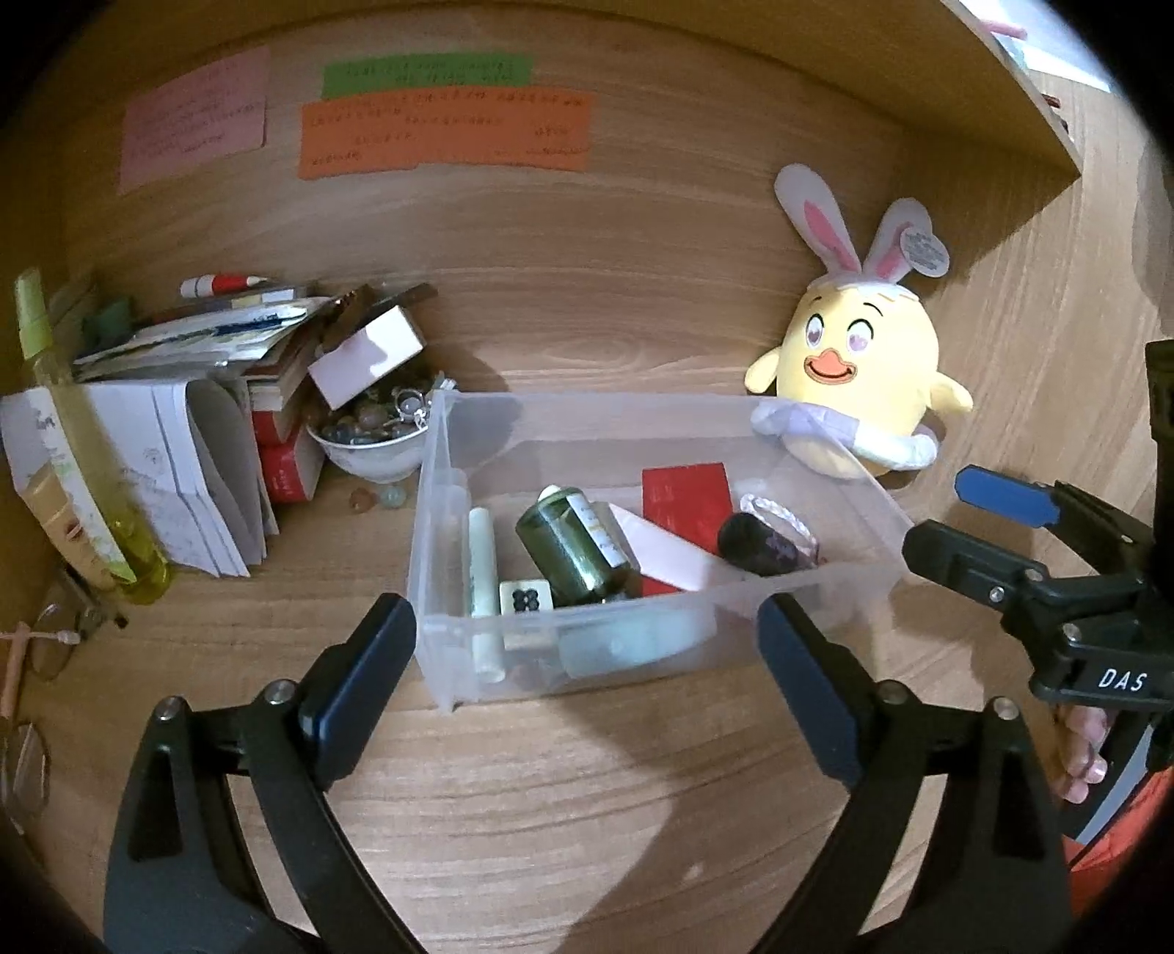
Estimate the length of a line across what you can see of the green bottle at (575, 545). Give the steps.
Physical size ≈ 3.8 cm
Edge pixels: (537, 567), (606, 529)
Apparent size = √((606 - 537)² + (567 - 529)²) = 79 px
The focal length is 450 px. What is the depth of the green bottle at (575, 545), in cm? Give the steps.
Depth = focal length · physical size / apparent size = 450 · 3.8 / 79 = 21.6 cm
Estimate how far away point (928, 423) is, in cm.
33.8
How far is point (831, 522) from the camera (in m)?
0.279
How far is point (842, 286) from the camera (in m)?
0.300
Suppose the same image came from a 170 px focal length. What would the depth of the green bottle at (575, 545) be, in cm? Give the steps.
Depth = focal length · physical size / apparent size = 170 · 3.8 / 79 = 8.2 cm
